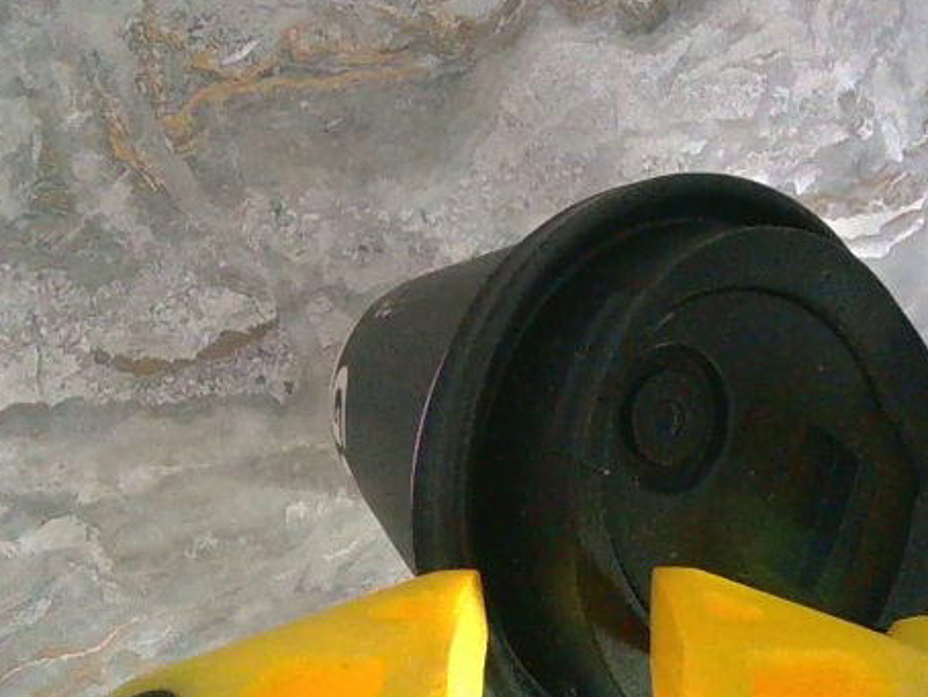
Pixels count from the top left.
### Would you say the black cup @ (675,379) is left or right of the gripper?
right

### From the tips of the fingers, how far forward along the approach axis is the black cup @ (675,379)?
2.1 cm

